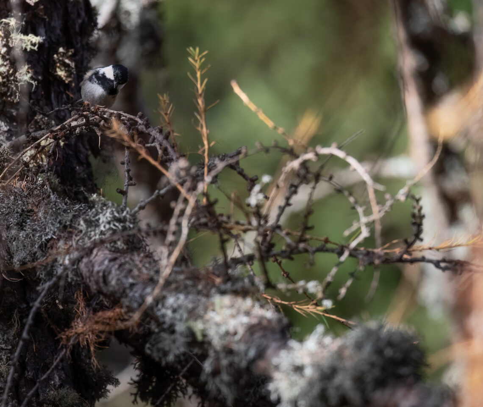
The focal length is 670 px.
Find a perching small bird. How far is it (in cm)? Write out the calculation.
Location: (104, 84)
Edge pixels: (82, 100), (126, 68)
Apparent size = √((126 − 82)² + (100 − 68)²) = 54 px
True size ≈ 7.5 cm
Depth = focal length × true size / apparent size = 670 × 7.5 / 54 = 93.1 cm
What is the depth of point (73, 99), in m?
0.830
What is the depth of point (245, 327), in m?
0.509
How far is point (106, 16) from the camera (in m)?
1.241
